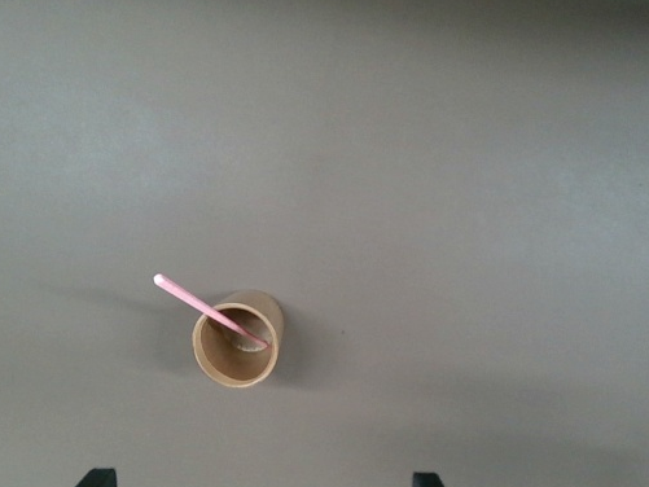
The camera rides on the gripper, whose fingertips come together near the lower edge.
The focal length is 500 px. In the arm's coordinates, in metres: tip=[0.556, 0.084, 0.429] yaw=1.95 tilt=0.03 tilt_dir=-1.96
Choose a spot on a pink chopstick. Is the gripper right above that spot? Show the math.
Pink chopstick: pixel (211, 311)
Where the gripper would land: (297, 316)
Offset right in the picture ≈ -0.075 m
Offset up in the picture ≈ 0.023 m
Picture right, in the arm's axes = (cos(yaw), sin(yaw)) = (cos(1.95), sin(1.95)) = (-0.370, 0.929)
Picture up, in the arm's axes = (-sin(yaw), cos(yaw)) = (-0.929, -0.370)
Move = offset right × picture right + offset up × picture up = -0.075 × (-0.370, 0.929) + 0.023 × (-0.929, -0.370) = (0.006, -0.078) m
Target = tip + move = (0.556, 0.084) + (0.006, -0.078) = (0.562, 0.006) m
Length of the move = √(0.006² + (-0.078)²) = 0.078 m
Lined up (within 0.02 m)? 0.078 ≥ 0.02, so no
